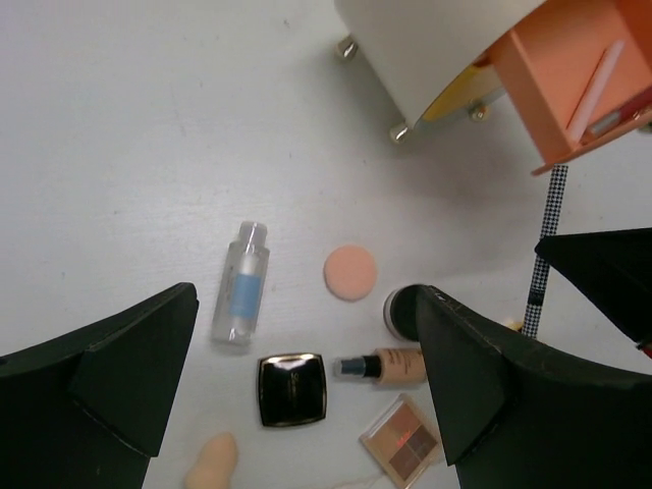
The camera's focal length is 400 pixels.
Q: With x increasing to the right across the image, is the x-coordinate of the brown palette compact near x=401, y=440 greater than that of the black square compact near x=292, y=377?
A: yes
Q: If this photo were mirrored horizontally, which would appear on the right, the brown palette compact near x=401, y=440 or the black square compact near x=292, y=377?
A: the black square compact
